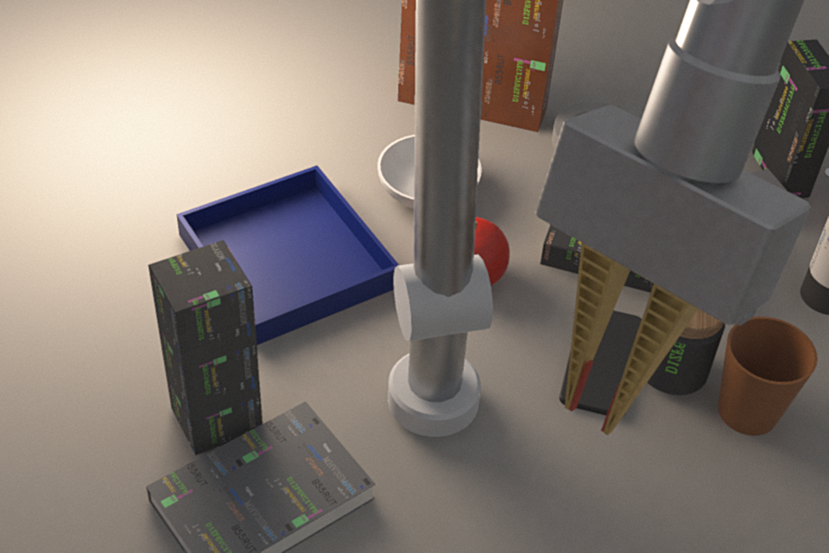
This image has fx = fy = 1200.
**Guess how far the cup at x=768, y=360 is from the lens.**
roughly 1.24 m

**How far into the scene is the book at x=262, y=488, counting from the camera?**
roughly 1.13 m

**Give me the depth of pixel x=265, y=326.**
roughly 1.27 m

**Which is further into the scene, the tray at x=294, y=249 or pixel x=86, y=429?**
the tray at x=294, y=249

